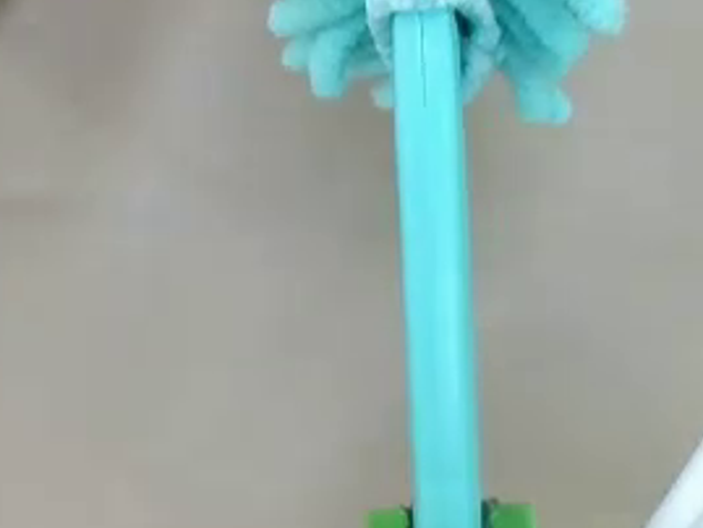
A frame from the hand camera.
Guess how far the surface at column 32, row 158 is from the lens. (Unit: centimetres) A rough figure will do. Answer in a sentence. In this image, the depth of the surface at column 32, row 158 is roughly 45 centimeters.
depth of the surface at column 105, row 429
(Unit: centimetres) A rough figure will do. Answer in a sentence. The camera is separated from the surface at column 105, row 429 by 44 centimeters.
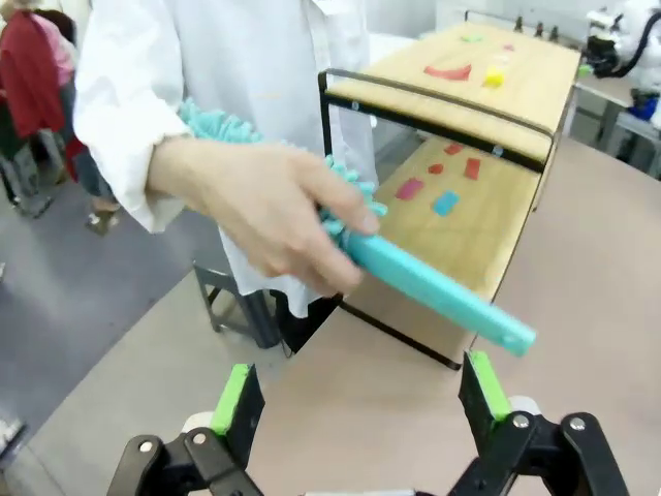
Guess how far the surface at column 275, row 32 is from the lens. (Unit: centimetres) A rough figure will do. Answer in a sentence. In this image, the depth of the surface at column 275, row 32 is roughly 46 centimeters.
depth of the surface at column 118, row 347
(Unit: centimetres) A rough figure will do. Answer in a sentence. The camera is separated from the surface at column 118, row 347 by 157 centimeters.
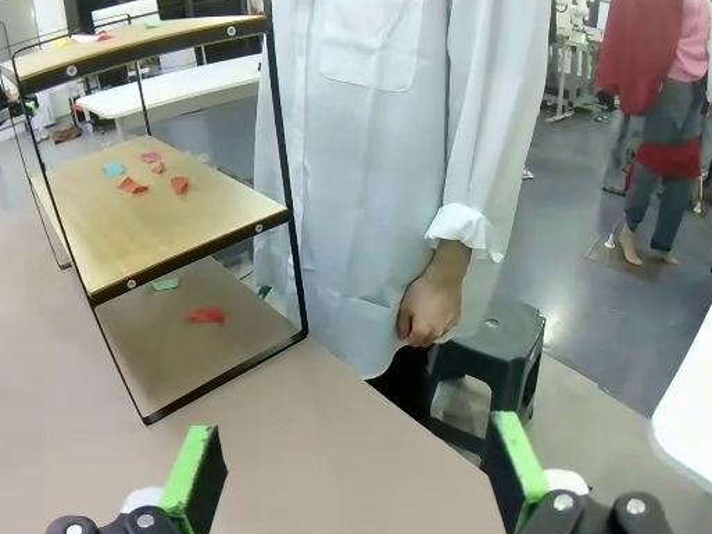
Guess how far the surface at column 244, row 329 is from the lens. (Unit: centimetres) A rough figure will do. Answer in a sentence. In this image, the depth of the surface at column 244, row 329 is roughly 58 centimeters.
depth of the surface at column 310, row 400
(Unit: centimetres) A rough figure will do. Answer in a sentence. The camera is separated from the surface at column 310, row 400 by 49 centimeters.
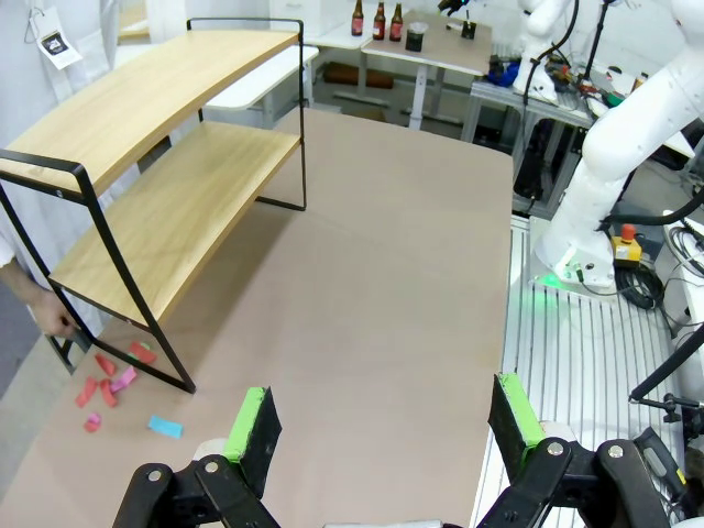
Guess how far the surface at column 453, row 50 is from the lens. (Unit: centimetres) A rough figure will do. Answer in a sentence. In this image, the depth of the surface at column 453, row 50 is roughly 193 centimeters.
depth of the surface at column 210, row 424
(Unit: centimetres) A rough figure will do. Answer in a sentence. The camera is separated from the surface at column 210, row 424 by 47 centimeters.
